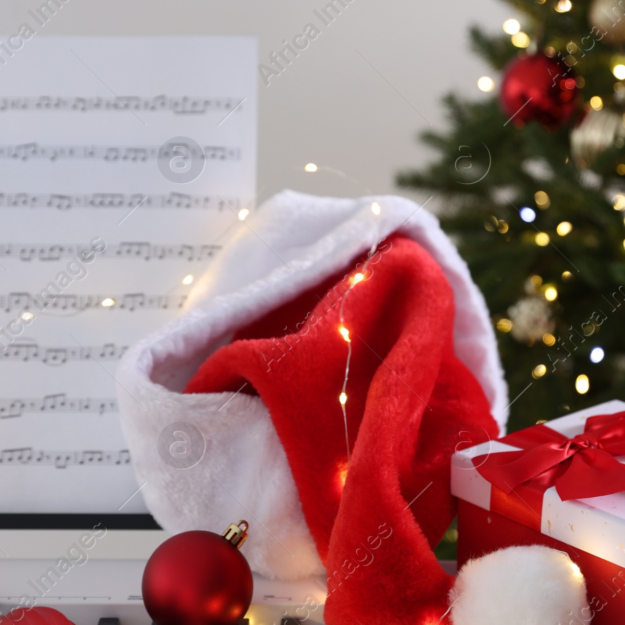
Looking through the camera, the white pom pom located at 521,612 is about 60.2cm away.
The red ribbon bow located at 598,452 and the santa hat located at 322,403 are 13.7cm apart.
